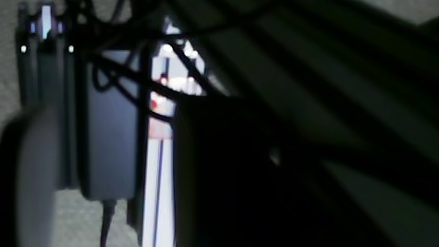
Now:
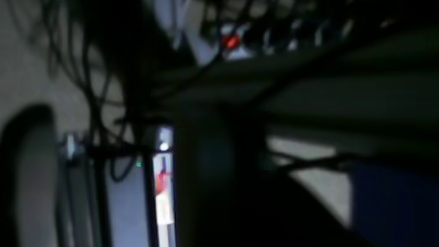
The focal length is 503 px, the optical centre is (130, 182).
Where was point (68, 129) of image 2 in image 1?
out of view
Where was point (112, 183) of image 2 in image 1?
[94, 92]
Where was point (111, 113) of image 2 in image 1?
out of view
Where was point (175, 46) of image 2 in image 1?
out of view
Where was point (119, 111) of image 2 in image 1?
out of view
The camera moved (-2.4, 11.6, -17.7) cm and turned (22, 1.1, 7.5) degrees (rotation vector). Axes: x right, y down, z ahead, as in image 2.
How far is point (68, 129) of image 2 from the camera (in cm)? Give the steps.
Match in image 1: out of view, so can't triangulate
Depth ≈ 77.3 cm
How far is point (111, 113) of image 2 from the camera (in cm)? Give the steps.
Match in image 1: out of view, so can't triangulate
Depth ≈ 76.6 cm
